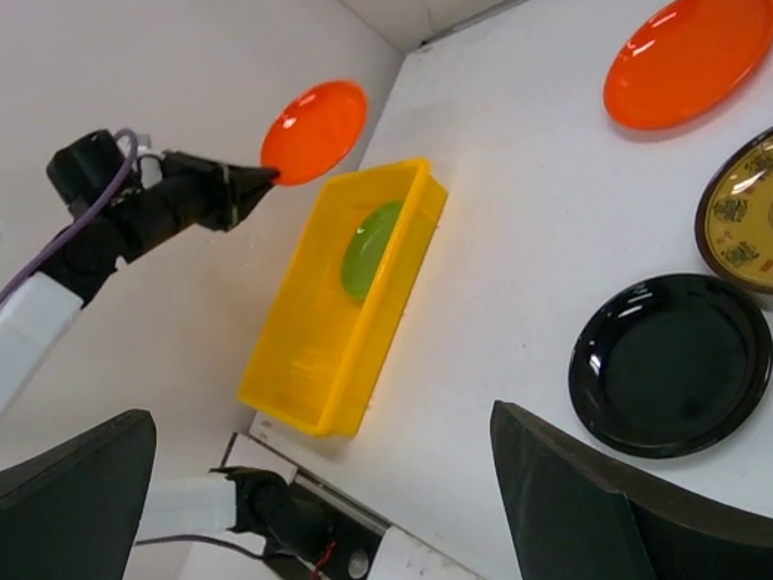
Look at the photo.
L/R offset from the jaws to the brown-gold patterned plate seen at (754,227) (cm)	31.9 to the right
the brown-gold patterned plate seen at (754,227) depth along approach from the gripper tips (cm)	26.8
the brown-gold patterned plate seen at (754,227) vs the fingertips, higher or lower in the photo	higher
